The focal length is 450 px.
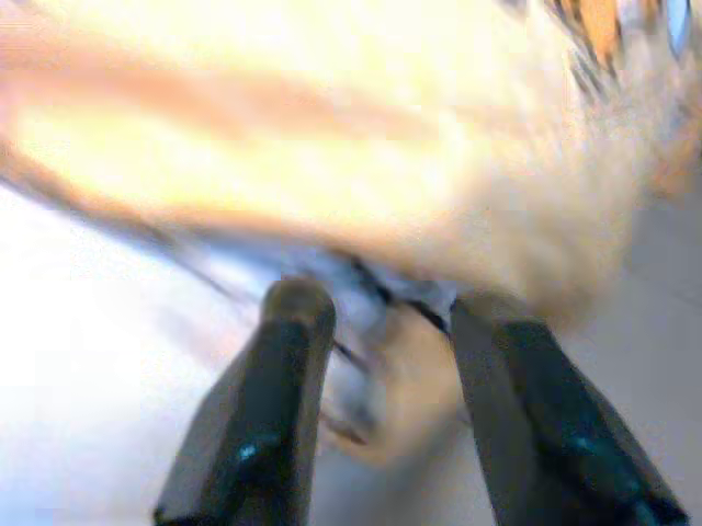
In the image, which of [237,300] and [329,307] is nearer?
[329,307]

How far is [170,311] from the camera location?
150 mm

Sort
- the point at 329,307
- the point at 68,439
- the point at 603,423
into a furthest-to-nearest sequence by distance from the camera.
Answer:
the point at 68,439
the point at 329,307
the point at 603,423

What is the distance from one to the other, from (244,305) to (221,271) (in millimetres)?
15

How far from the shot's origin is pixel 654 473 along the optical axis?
0.212 feet

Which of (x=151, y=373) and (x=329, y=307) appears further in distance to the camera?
(x=151, y=373)

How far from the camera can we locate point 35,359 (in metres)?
0.130

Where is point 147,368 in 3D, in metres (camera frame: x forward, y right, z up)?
(0.145, -0.068, -0.035)

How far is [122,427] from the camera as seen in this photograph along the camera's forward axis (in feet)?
0.461

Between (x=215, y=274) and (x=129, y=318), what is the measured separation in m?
0.030

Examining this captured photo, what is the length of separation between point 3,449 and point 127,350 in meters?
0.039

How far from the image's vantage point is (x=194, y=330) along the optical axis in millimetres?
153

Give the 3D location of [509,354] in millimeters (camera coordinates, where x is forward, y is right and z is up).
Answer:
(71, 25, -15)

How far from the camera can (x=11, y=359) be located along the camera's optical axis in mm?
127

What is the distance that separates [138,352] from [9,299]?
0.039m

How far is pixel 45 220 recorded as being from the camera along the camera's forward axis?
139 mm

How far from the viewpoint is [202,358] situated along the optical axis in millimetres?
155

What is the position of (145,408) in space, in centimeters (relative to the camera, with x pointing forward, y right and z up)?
(14.4, -6.8, -4.7)

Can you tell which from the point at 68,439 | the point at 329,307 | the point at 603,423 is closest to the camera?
the point at 603,423

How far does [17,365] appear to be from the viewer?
0.128 m
